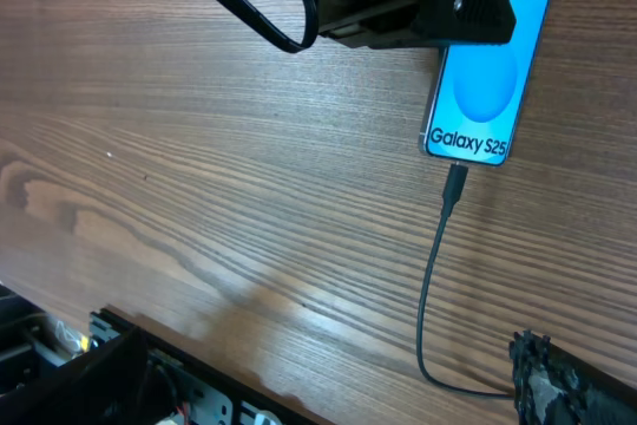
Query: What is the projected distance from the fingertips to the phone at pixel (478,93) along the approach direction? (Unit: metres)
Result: ~0.167 metres
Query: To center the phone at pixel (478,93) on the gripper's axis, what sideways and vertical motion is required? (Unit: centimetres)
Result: Right 8.8 centimetres; up 4.0 centimetres
